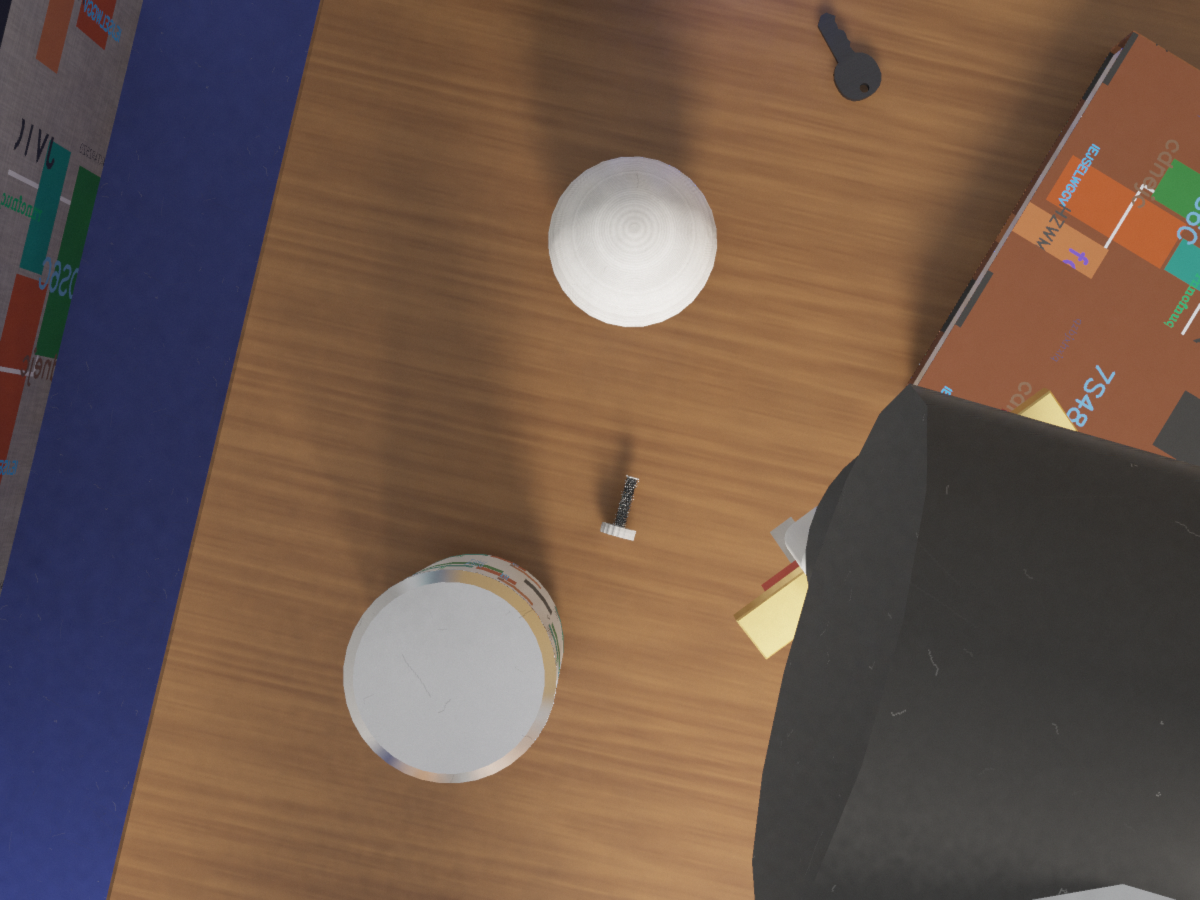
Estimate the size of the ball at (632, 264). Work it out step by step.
True size ≈ 6.5 cm
Endpoints: (632, 157), (632, 326)
Size in pixels = 326 - 157 = 169 px
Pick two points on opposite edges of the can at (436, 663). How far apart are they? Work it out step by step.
True size ≈ 7.3 cm
Endpoints: (348, 646), (556, 687)
Size in pixels = √((556 - 348)² + (687 - 646)²) = 212 px
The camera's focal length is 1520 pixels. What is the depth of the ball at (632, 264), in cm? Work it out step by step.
Depth = focal length × true size / size in pixels = 1520 × 6.5 / 169 = 58.5 cm
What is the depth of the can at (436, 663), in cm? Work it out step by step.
Depth = focal length × true size / size in pixels = 1520 × 7.3 / 212 = 52.3 cm
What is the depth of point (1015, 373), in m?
0.608
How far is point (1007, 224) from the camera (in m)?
0.635
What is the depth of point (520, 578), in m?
0.582
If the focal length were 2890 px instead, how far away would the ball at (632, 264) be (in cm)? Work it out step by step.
Depth = focal length × true size / size in pixels = 2890 × 6.5 / 169 = 111.2 cm
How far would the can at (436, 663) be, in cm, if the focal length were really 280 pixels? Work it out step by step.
Depth = focal length × true size / size in pixels = 280 × 7.3 / 212 = 9.6 cm
